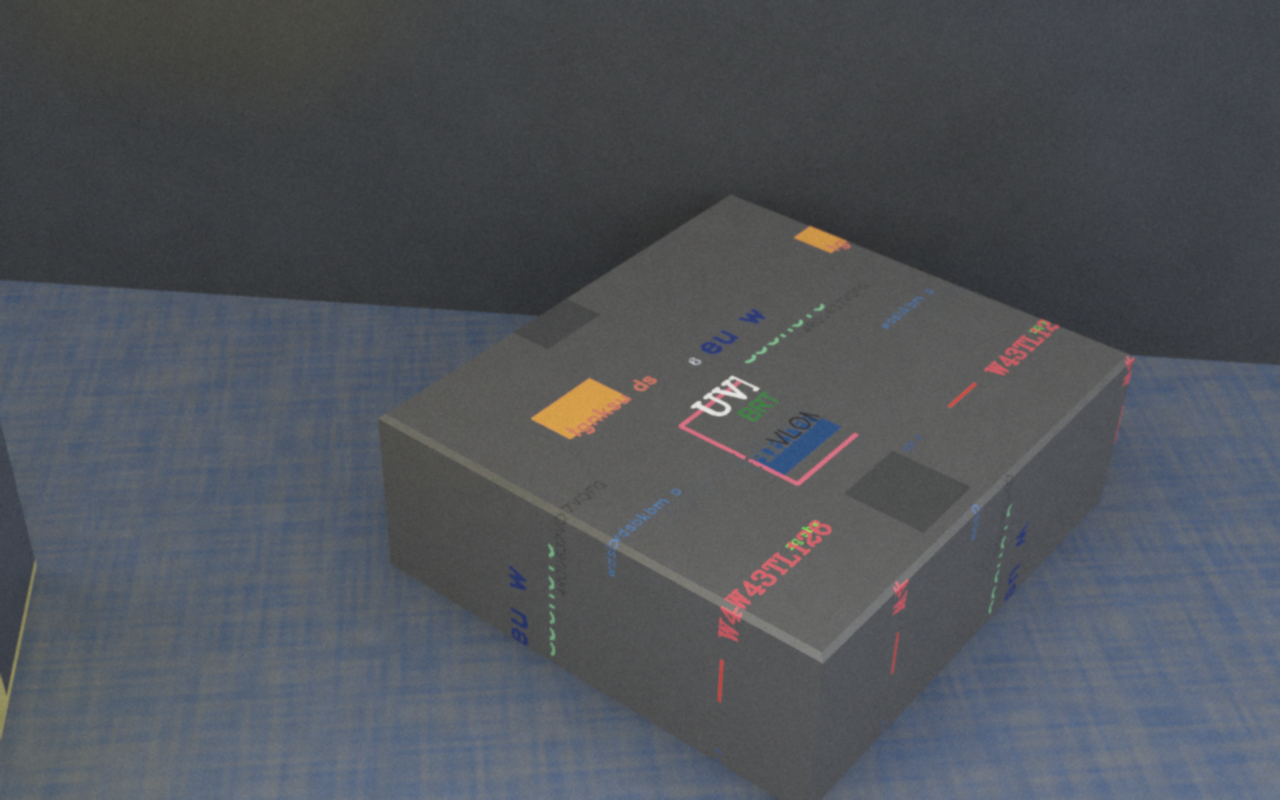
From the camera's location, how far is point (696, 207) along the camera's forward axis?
0.31m

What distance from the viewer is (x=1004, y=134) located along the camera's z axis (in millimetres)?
294

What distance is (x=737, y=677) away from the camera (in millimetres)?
224

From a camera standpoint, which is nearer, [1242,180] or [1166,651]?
[1166,651]

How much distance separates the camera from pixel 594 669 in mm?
244

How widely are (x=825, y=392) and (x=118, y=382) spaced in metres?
0.13

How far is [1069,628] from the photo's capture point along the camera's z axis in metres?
0.26

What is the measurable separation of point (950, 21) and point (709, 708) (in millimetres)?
123

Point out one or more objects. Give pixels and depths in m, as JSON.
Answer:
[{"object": "box", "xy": [754, 484], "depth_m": 0.238}]

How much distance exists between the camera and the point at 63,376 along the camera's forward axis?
1.003ft

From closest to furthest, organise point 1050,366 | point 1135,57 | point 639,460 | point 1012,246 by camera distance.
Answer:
point 639,460
point 1050,366
point 1135,57
point 1012,246

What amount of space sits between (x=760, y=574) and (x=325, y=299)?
5.29 inches

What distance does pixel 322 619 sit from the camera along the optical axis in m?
0.26

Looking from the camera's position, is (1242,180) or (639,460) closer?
(639,460)

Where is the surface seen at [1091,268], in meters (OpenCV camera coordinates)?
(0.080, -0.023, 0.307)

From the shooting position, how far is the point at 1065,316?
314 mm

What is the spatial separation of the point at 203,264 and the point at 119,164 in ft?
0.08

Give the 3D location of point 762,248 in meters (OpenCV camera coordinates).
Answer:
(0.020, -0.025, 0.288)
